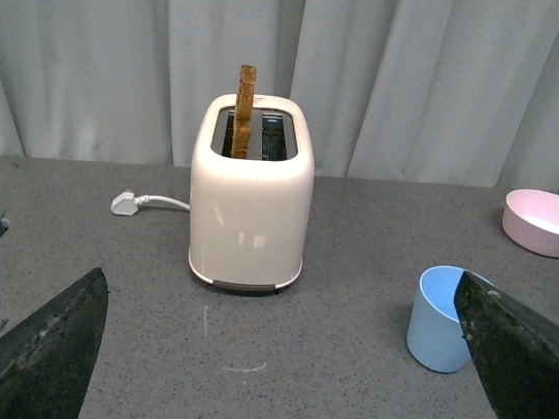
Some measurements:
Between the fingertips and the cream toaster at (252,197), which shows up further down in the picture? the fingertips
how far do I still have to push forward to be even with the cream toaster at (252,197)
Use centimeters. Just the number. 27.2
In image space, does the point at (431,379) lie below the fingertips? yes
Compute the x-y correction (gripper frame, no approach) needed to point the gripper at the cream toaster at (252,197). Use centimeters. 0.1 to the right, 12.4 down
